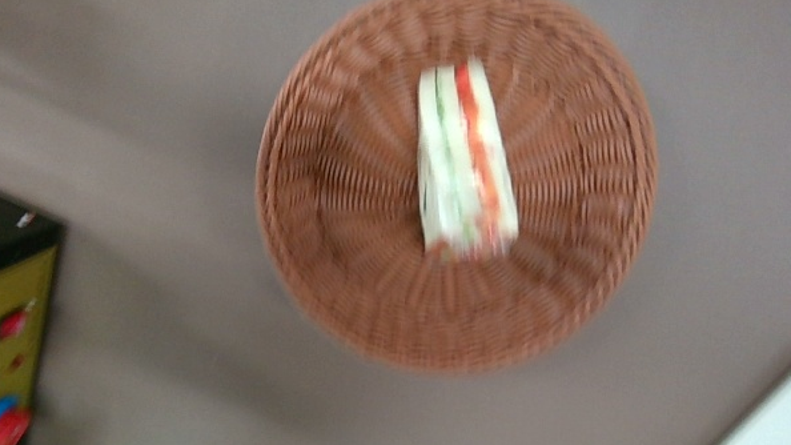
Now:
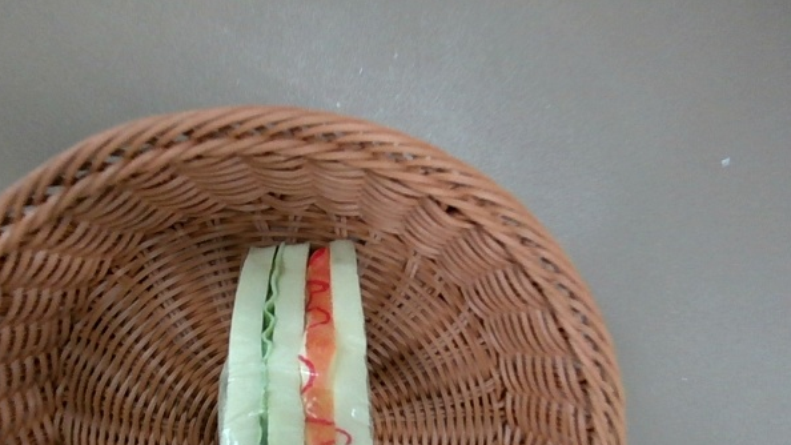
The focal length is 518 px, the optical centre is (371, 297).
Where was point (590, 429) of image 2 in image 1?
[634, 155]
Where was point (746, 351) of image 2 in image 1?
[758, 98]
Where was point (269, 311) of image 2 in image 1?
[439, 100]
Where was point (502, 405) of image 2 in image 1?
[581, 157]
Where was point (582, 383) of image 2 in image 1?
[626, 122]
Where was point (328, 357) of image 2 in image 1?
[475, 115]
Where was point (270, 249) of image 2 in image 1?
[432, 71]
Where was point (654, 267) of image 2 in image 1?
[682, 47]
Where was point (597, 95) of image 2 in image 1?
out of view
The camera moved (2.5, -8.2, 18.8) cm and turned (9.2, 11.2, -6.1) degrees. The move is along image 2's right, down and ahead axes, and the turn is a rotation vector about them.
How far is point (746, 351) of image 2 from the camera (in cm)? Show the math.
In image 1: (758, 98)
Lens distortion: small
Without the rotation = (758, 98) rotated by (-9.2, -11.2, 6.1) degrees = (619, 236)
Shift in x = 619 - 746 = -127 px
Pixels from centre = 619 - 371 = 248 px
Depth = (focal length × move right - pixels from centre × move ahead) / shift = (518 × 2.5 - 248 × 18.8) / (-127) = (1295 - 4662.4) / (-127) = -3367.4 / (-127) = 26.5 cm
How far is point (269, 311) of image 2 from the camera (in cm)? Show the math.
In image 1: (439, 100)
Lens distortion: small
Without the rotation = (439, 100) rotated by (-9.2, -11.2, 6.1) degrees = (352, 194)
Shift in y = 194 - 311 = -117 px
Pixels from centre = 194 - 297 = -103 px
Depth = (focal length × move down - pixels from centre × move ahead) / shift = (518 × (-8.2) - (-103) × 18.8) / (-117) = (-4247.6 - (-1936.4)) / (-117) = -2311.2 / (-117) = 19.8 cm
